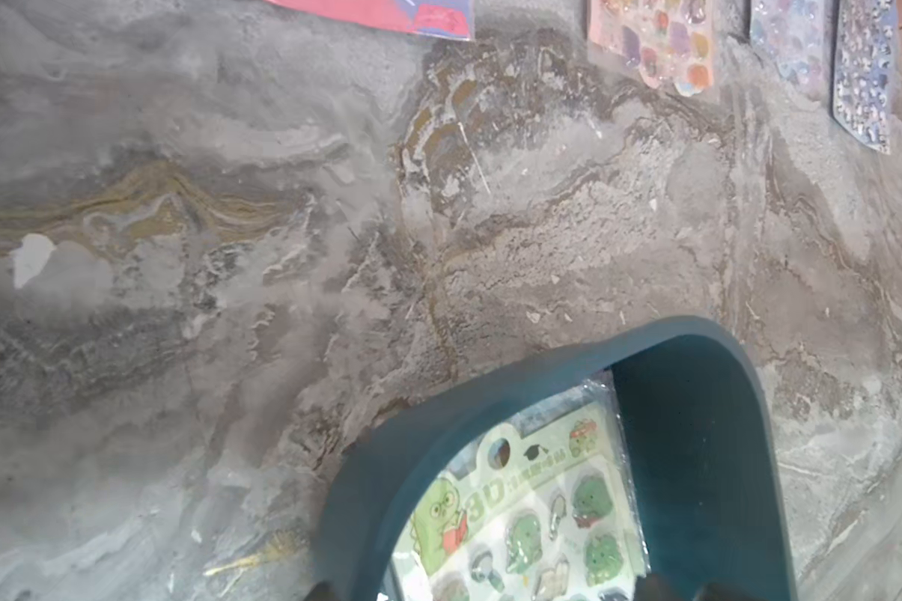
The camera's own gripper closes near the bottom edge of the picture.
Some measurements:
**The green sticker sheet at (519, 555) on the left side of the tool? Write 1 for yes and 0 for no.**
0

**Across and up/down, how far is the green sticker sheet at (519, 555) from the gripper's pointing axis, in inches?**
0.4 inches right; 2.4 inches down

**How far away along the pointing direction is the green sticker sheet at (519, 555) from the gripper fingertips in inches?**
about 2.3 inches

